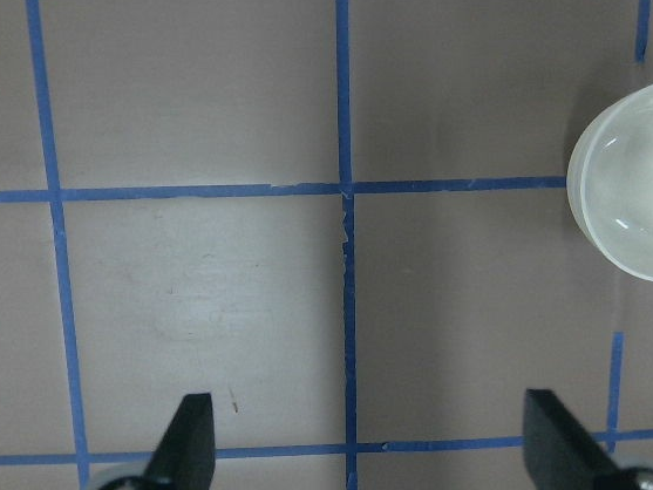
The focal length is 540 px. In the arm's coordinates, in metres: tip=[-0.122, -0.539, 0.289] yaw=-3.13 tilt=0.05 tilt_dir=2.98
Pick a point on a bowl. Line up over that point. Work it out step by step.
Bowl: at (631, 170)
Where the gripper would land: (323, 235)
Gap right in the image ≈ 0.263 m
Gap up in the image ≈ 0.049 m
Image right, in the arm's axes = (cos(yaw), sin(yaw)) = (cos(-3.13), sin(-3.13)) = (-1.000, -0.012)
Image up, in the arm's axes = (-sin(yaw), cos(yaw)) = (0.012, -1.000)
Move = gap right × image right + gap up × image up = 0.263 × (-1.000, -0.012) + 0.049 × (0.012, -1.000) = (-0.262, -0.052) m
New position = tip + move = (-0.122, -0.539) + (-0.262, -0.052) = (-0.384, -0.591) m
Distance to move = √((-0.262)² + (-0.052)²) = 0.267 m
Lined up before the move (within 0.02 m)? 0.267 ≥ 0.02, so no
